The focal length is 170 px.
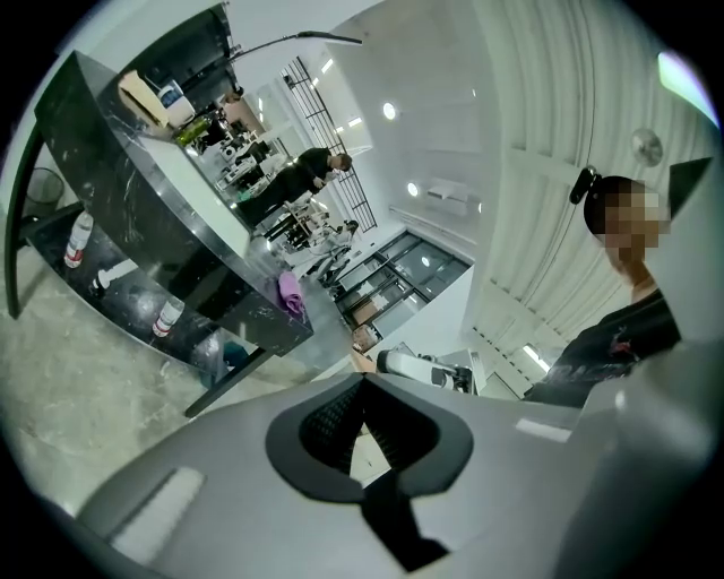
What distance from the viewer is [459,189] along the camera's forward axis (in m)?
4.206

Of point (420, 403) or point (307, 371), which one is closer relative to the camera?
point (420, 403)

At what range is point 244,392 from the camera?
96.8cm

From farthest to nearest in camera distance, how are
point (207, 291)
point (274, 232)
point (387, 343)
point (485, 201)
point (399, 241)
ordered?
point (399, 241)
point (387, 343)
point (274, 232)
point (485, 201)
point (207, 291)

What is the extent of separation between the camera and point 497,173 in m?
1.074

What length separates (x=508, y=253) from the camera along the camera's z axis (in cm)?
172.3

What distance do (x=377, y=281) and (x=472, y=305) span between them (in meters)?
3.512

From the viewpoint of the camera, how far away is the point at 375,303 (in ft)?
17.821

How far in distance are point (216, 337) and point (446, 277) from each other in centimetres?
567.4

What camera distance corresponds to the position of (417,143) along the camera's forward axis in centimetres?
419.6

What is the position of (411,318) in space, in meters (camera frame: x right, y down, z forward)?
(1.375, 0.740, 4.451)

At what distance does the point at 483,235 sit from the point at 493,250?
23.0cm

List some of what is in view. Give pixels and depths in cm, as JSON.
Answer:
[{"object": "cloth", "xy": [291, 291], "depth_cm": 50.4}]

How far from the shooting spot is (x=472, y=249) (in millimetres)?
4676

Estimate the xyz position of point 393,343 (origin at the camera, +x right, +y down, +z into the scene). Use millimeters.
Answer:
(856, 1353, 4260)

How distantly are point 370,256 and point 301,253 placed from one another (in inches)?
164.33

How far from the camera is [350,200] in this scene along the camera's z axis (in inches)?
238.26

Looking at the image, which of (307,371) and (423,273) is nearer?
(307,371)
